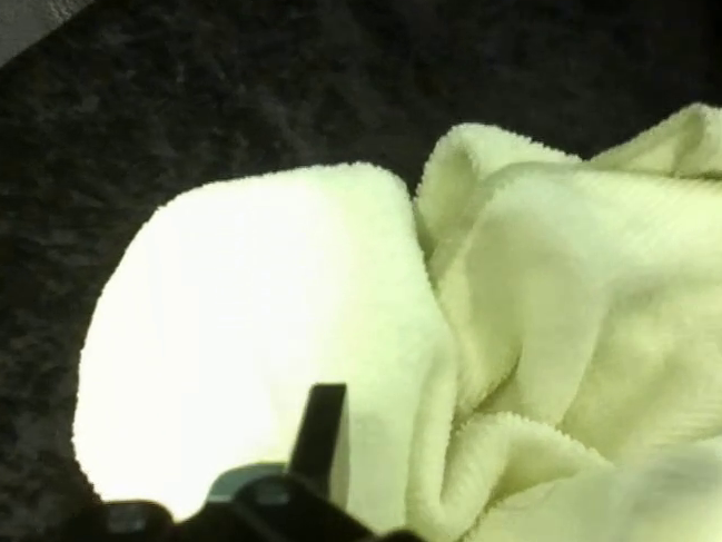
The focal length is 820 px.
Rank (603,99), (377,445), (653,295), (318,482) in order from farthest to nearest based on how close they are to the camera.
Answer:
(603,99) > (653,295) > (377,445) > (318,482)

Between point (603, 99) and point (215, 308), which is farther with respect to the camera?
point (603, 99)

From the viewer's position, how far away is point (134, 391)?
0.185 meters

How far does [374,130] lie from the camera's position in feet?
0.772

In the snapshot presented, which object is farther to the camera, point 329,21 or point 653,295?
point 329,21

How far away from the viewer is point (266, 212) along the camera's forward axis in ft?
0.621

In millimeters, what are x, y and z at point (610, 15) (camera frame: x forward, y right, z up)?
(228, 70, 72)

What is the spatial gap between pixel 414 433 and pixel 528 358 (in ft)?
0.124

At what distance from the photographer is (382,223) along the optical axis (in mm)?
189

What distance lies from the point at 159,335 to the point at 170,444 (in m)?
0.024

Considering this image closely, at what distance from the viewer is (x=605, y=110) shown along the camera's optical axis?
22.8cm

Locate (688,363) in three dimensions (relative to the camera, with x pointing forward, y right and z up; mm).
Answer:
(194, 80, -23)

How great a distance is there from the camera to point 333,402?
14.8 cm

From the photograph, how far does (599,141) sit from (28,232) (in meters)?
0.167

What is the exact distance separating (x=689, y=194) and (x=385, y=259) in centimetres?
7.3

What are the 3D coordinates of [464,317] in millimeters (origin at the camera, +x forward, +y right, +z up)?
(197, 25, -11)

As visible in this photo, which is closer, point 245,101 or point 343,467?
point 343,467

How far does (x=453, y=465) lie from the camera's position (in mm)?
189

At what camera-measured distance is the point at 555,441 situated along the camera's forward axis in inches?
7.57

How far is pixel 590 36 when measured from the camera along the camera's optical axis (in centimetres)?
22.8

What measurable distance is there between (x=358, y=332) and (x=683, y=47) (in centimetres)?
12.7

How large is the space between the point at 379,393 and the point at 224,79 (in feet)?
0.367

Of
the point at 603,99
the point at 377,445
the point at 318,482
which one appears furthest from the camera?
the point at 603,99
